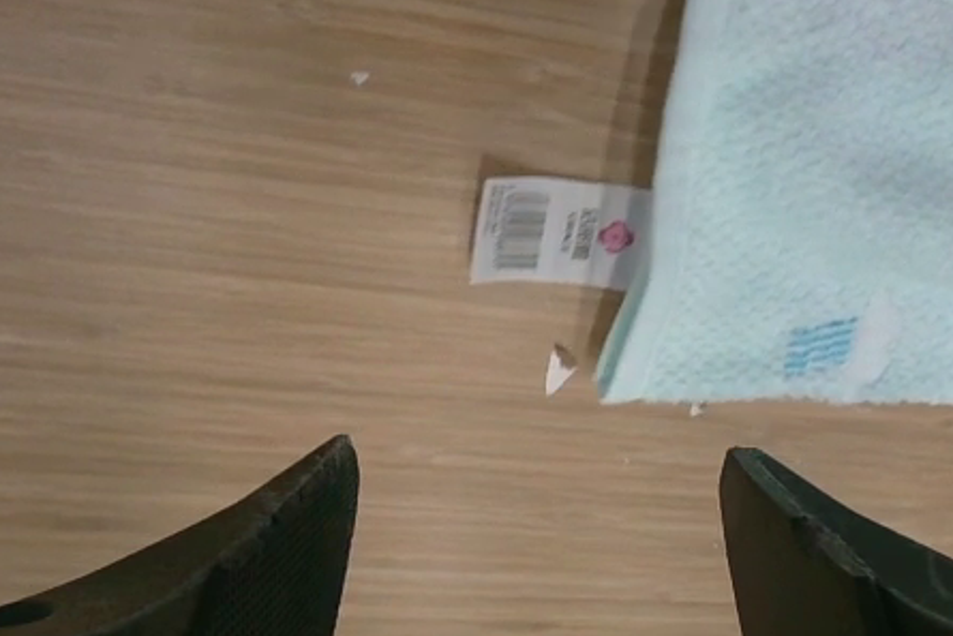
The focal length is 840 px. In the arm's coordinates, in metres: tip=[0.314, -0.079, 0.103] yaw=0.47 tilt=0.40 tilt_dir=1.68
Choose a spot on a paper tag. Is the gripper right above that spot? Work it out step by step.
Paper tag: pixel (547, 230)
Going straight down, the gripper lands at: (500, 258)
Offset right in the picture ~ 0.013 m
Offset up in the picture ~ 0.008 m
Picture right, in the arm's axes = (cos(yaw), sin(yaw)) = (cos(0.47), sin(0.47)) = (0.892, 0.453)
Picture up, in the arm's axes = (-sin(yaw), cos(yaw)) = (-0.453, 0.892)
Move = offset right * picture right + offset up * picture up = 0.013 * (0.892, 0.453) + 0.008 * (-0.453, 0.892) = (0.008, 0.013) m
New position = tip + move = (0.314, -0.079) + (0.008, 0.013) = (0.322, -0.066) m
Distance to move = sqrt(0.008**2 + 0.013**2) = 0.015 m
Lined up (within 0.02 m)? 0.015 < 0.02, so yes
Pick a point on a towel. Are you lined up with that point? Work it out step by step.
Towel: pixel (941, 187)
Going straight down, the gripper lands at: (500, 258)
Offset right in the picture ~ 0.123 m
Offset up in the picture ~ 0.016 m
Picture right, in the arm's axes = (cos(yaw), sin(yaw)) = (cos(0.47), sin(0.47)) = (0.892, 0.453)
Picture up, in the arm's axes = (-sin(yaw), cos(yaw)) = (-0.453, 0.892)
Move = offset right * picture right + offset up * picture up = 0.123 * (0.892, 0.453) + 0.016 * (-0.453, 0.892) = (0.102, 0.070) m
New position = tip + move = (0.314, -0.079) + (0.102, 0.070) = (0.416, -0.009) m
Distance to move = sqrt(0.102**2 + 0.070**2) = 0.124 m
Lined up (within 0.02 m)? 0.124 >= 0.02, so no
